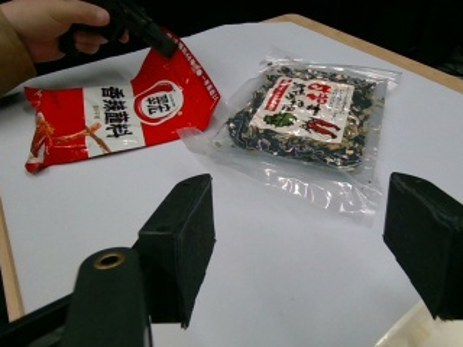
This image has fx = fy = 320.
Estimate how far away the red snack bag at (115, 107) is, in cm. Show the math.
Actual size ≈ 20.3 cm
Edges: (32, 140), (206, 72)
Apparent size = √((206 - 32)² + (140 - 72)²) = 187 px
Distance = focal length · actual size / apparent size = 320 · 20.3 / 187 = 34.7 cm
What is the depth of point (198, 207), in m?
0.081
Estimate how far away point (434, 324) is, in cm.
20.0
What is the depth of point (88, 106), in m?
0.378
